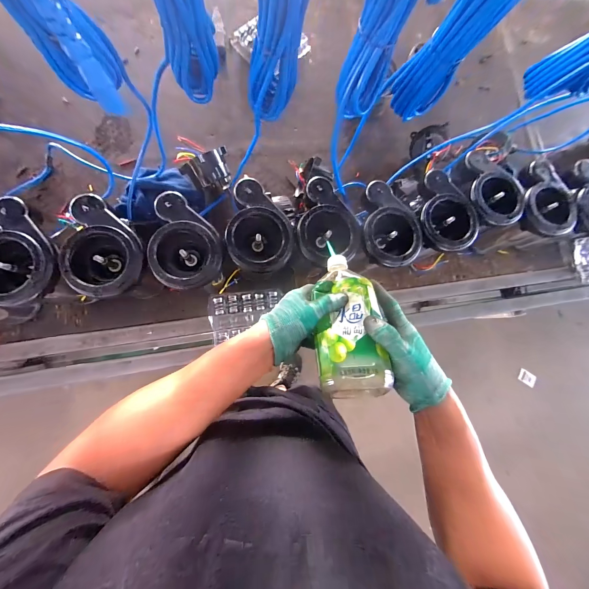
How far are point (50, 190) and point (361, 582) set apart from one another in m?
0.864

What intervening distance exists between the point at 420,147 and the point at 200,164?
56.3 centimetres

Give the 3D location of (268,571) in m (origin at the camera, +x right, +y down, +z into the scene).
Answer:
(-0.018, 0.183, 0.172)

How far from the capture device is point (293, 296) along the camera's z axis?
37.4 cm

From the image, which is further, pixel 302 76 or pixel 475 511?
pixel 302 76

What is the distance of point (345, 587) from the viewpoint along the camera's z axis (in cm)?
17.3

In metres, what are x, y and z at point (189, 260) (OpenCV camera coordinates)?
(-0.193, -0.062, 0.476)

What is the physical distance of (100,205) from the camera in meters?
0.429

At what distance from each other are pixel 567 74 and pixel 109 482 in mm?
775

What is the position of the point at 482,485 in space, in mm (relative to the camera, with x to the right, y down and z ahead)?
(220, 223, 303)

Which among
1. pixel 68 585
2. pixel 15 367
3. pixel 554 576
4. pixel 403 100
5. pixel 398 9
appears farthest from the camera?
pixel 554 576

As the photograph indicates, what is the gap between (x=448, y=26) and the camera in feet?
0.959

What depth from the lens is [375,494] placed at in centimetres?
26.2

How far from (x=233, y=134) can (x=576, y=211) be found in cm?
78.8

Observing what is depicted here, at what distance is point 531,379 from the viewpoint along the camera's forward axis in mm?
1467

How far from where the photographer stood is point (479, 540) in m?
0.291

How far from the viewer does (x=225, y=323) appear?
601mm

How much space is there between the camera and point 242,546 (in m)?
0.183

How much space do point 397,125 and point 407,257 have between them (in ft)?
1.556

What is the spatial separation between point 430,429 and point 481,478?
0.069 meters

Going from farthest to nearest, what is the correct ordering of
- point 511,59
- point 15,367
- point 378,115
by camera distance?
point 15,367 → point 511,59 → point 378,115

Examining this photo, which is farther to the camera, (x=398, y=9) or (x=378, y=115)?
(x=378, y=115)
